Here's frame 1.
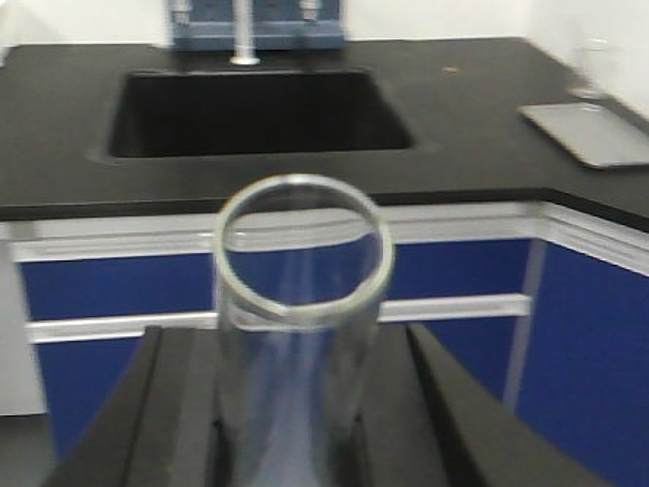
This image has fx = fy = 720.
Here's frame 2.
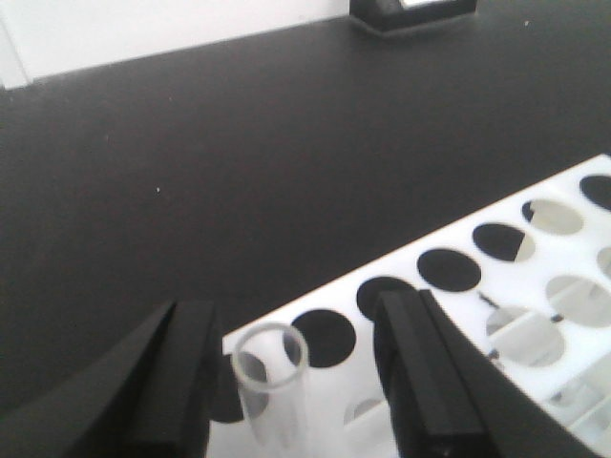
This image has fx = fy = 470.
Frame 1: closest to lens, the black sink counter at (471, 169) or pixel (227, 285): pixel (227, 285)
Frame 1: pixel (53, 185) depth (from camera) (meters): 0.994
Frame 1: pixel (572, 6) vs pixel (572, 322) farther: pixel (572, 6)
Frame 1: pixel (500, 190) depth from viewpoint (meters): 1.049
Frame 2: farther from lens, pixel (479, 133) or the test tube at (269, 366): pixel (479, 133)
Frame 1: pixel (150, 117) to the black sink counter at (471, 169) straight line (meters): 0.681
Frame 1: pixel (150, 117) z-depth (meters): 1.426
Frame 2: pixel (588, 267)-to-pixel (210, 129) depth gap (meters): 0.268
